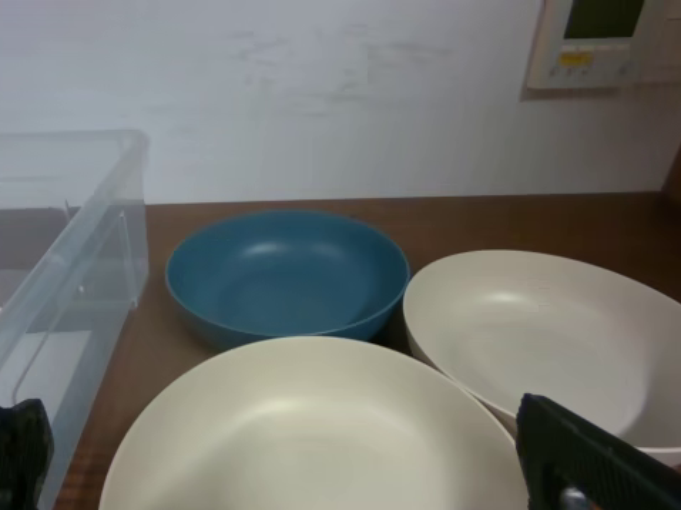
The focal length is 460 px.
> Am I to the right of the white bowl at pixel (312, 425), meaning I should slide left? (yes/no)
No
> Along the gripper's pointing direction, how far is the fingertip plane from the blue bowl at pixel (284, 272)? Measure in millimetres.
Around 338mm
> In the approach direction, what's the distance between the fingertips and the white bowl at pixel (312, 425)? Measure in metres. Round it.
Around 0.15m
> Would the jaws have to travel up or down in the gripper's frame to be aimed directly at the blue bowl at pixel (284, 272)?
Down
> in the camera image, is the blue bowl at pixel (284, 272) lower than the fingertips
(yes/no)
No
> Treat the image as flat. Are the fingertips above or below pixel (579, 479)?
Above
